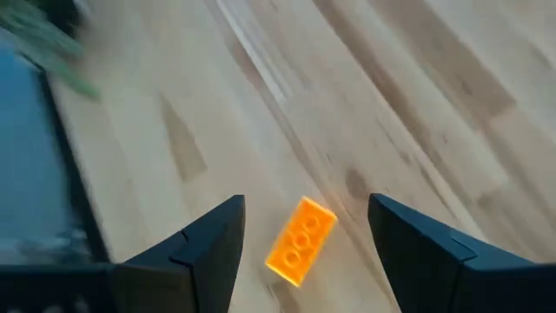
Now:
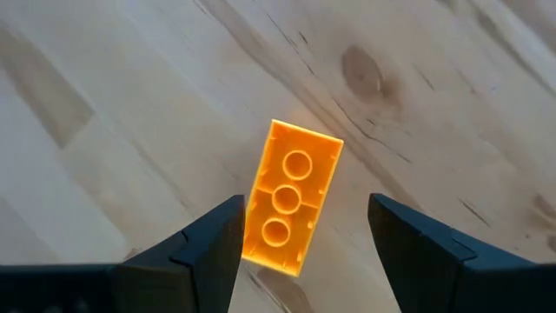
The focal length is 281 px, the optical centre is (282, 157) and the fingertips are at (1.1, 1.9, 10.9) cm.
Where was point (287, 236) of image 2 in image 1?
[297, 262]
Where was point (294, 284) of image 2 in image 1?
[295, 301]
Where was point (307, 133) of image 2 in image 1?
[319, 208]
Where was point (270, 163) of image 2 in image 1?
[298, 219]
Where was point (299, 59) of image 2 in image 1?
[324, 169]
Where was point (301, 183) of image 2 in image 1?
[311, 236]
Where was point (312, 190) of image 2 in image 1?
[315, 240]
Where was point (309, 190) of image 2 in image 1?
[314, 240]
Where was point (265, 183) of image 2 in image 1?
[291, 230]
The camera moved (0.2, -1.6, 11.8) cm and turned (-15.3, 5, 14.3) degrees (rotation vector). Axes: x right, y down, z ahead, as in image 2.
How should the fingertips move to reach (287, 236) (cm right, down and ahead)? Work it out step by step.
Same point in image 1: (297, 262)
Lens distortion: small
Without the rotation = (297, 262) rotated by (15.3, -5, -14.3) degrees = (287, 180)
Shift in y = 180 − 236 = -56 px
Pixels from centre = 180 − 157 = 23 px
Depth = (focal length × move down − pixels from centre × move ahead) ÷ shift = (281 × (-1.6) − 23 × 11.8) ÷ (-56) = (-449.6 − 271.4) ÷ (-56) = -721 ÷ (-56) = 12.9 cm
Right of the camera = (x − centre x) × depth ÷ focal length = (287 − 282) × 12.9 ÷ 281 = 0.2 cm
Down from the camera = (y − centre y) × depth ÷ focal length = (236 − 157) × 12.9 ÷ 281 = 3.6 cm
Offset = (right, down, depth) − fingertips = (0.2, 3.6, 12.9) − (1.1, 1.9, 10.9) = (-0.9, 1.7, 2.0) cm
Between the fingers? no
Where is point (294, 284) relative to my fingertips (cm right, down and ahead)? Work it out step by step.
Same point in image 1: (295, 301)
Lens distortion: small
Without the rotation = (295, 301) rotated by (15.3, -5, -14.3) degrees = (294, 212)
Shift in y = 212 − 284 = -72 px
Pixels from centre = 212 − 157 = 55 px
Depth = (focal length × move down − pixels from centre × move ahead) ÷ shift = (281 × (-1.6) − 55 × 11.8) ÷ (-72) = (-449.6 − 649) ÷ (-72) = -1098.6 ÷ (-72) = 15.3 cm
Right of the camera = (x − centre x) × depth ÷ focal length = (294 − 282) × 15.3 ÷ 281 = 0.7 cm
Down from the camera = (y − centre y) × depth ÷ focal length = (284 − 157) × 15.3 ÷ 281 = 6.9 cm
Offset = (right, down, depth) − fingertips = (0.7, 6.9, 15.3) − (1.1, 1.9, 10.9) = (-0.4, 5.0, 4.4) cm
Between the fingers? no
